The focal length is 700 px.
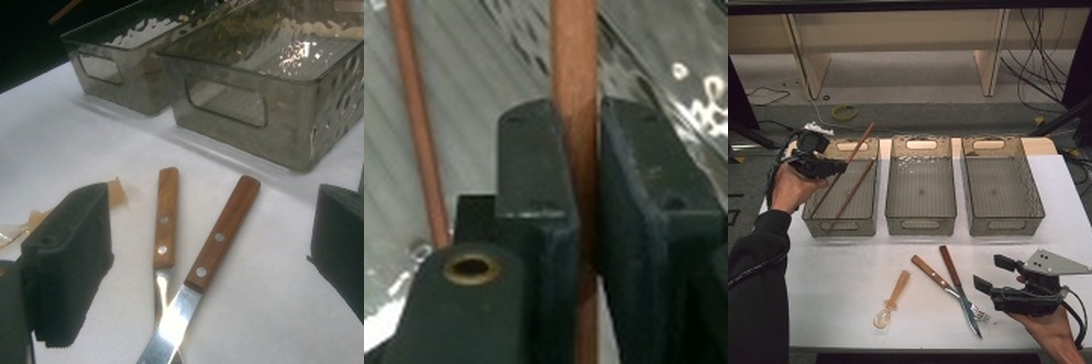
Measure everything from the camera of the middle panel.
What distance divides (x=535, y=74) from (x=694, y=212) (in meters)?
0.205

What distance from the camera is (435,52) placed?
277mm

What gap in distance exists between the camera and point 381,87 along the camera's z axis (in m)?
0.270

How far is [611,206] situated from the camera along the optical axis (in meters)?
0.090

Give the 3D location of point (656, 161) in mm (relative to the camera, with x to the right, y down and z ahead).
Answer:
(13, -3, 85)

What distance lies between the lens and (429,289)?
0.069 metres

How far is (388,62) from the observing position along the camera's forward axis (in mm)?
275

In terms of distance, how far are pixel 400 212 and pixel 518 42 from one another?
3.15 inches

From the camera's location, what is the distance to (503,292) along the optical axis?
0.068 meters

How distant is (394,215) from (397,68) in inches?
2.42

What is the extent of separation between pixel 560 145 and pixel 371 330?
170 millimetres

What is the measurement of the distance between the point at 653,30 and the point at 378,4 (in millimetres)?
117

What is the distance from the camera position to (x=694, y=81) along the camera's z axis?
24.1 cm

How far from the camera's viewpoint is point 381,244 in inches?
9.80

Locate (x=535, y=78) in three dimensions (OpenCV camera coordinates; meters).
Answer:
(-0.005, -0.042, 0.276)

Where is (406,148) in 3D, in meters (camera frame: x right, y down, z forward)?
(-0.053, -0.013, 0.262)

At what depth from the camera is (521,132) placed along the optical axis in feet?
0.302
